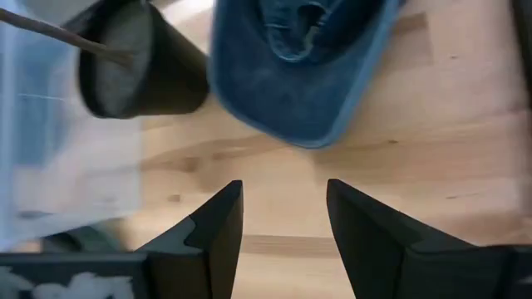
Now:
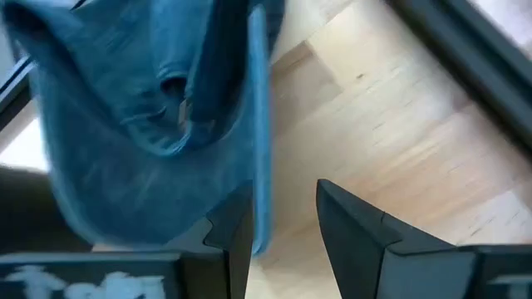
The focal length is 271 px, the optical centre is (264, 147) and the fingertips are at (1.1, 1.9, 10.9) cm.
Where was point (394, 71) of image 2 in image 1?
[484, 63]
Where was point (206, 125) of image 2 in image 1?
[321, 50]
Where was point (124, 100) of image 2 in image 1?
[267, 8]
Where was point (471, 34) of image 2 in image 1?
out of view
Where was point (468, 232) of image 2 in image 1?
[468, 193]
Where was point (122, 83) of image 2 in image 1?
out of view
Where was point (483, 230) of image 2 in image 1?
[480, 195]
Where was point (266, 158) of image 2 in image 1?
[359, 89]
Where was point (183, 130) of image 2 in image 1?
[304, 47]
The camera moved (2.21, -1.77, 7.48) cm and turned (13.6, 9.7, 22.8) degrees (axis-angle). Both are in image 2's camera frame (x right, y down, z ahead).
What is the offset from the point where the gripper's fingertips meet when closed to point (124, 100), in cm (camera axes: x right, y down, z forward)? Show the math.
In image 1: (267, 8)
Lens distortion: small
With the camera's turn undone = (267, 8) rotated by (-13.6, -9.7, -22.8) degrees = (184, 95)
Shift in x = 184 - 124 = 60 px
Pixels from centre = 184 - 264 = -80 px
Depth = (focal length · move right - pixels from centre · move ahead) / shift = (271 · 2.21 - (-80) · 7.48) / 60 = (598.91 - (-598.4)) / 60 = 1197.31 / 60 = 20.0 cm
Right of the camera = (x - centre x) · depth / focal length = (124 - 264) · 20.0 / 271 = -10.3 cm
Down from the camera = (y - centre y) · depth / focal length = (100 - 147) · 20.0 / 271 = -3.5 cm
From the fingertips = (right, down, depth) - fingertips = (-10.3, -3.5, 20.0) - (1.1, 1.9, 10.9) = (-11.4, -5.4, 9.1) cm
Would the fingertips close on that exact spot? no
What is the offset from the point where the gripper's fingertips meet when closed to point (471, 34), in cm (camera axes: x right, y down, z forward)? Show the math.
In image 1: out of view, so can't triangulate
Depth by eye ≈ 13.4 cm
Right of the camera ≈ 10.4 cm
Down from the camera ≈ -5.7 cm
From the fingertips = (right, down, depth) - fingertips = (10.4, -5.7, 13.4) - (1.1, 1.9, 10.9) = (9.3, -7.6, 2.5) cm
Would the fingertips close on that exact spot? no
